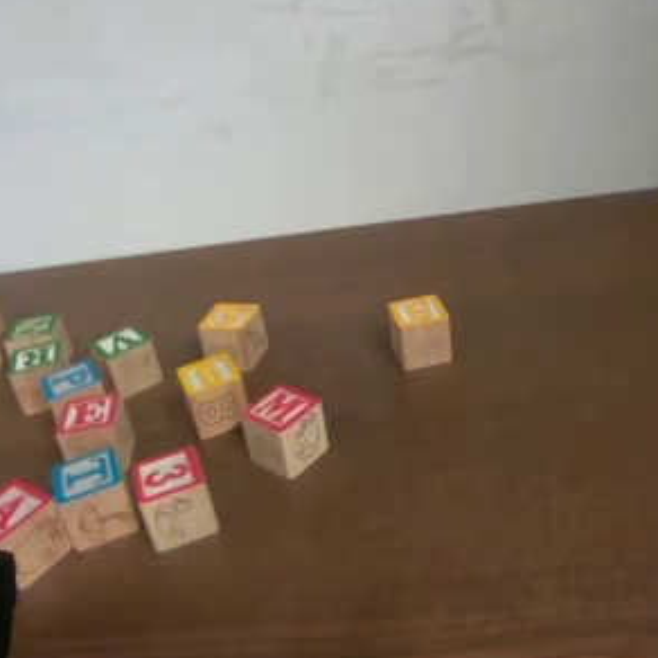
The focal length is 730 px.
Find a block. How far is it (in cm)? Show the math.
Pixel: (170, 487)
Edge pixels: (159, 455), (186, 541)
Apparent size = sqrt((186 - 159)**2 + (541 - 455)**2) = 90 px
Actual size ~ 4.1 cm
Depth = focal length * actual size / apparent size = 730 * 4.1 / 90 = 33.3 cm
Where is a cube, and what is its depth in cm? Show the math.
Pixel: (95, 505)
Edge pixels: (79, 457), (107, 541)
Apparent size = sqrt((107 - 79)**2 + (541 - 457)**2) = 89 px
Actual size ~ 4.1 cm
Depth = focal length * actual size / apparent size = 730 * 4.1 / 89 = 33.6 cm
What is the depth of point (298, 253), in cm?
59.7
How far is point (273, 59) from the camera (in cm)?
56.0
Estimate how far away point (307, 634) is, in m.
0.285
